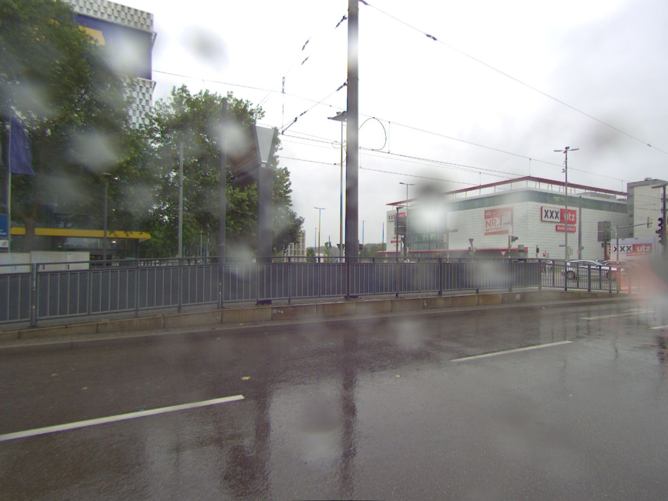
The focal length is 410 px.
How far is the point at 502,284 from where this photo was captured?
12.0 m

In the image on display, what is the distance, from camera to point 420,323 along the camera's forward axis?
10.0 metres

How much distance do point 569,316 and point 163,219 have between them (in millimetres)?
33492

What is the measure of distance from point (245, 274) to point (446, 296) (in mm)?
5360

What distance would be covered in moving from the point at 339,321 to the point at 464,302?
4.22 m

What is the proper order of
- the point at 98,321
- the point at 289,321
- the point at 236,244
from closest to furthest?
the point at 98,321 < the point at 289,321 < the point at 236,244

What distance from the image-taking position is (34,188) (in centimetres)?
3165

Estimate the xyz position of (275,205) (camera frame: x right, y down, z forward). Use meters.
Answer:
(-5.58, -4.15, 39.31)

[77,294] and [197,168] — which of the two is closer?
[77,294]

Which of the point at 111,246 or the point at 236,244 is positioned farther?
the point at 111,246

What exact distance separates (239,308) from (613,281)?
14.4m

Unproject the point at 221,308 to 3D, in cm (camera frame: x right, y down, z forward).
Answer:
(-211, 104, 772)

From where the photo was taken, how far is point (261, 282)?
8.25 m

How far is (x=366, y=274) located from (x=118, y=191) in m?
27.7

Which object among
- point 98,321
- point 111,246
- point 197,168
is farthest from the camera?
point 111,246

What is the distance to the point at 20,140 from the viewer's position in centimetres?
2837

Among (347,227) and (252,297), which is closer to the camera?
(252,297)

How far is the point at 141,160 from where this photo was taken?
37004mm

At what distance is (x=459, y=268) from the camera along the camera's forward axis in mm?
11092

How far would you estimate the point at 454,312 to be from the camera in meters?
10.0

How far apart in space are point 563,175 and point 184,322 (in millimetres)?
51615

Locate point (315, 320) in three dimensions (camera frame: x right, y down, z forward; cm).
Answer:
(-38, 135, 820)

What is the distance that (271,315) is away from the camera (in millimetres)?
8152
